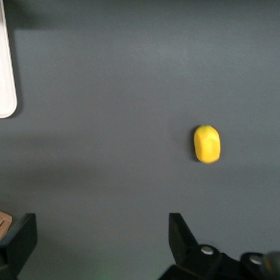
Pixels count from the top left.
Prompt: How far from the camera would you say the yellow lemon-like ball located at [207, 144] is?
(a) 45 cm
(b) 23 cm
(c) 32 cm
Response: (a) 45 cm

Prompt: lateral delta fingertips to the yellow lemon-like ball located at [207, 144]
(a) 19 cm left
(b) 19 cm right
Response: (b) 19 cm right

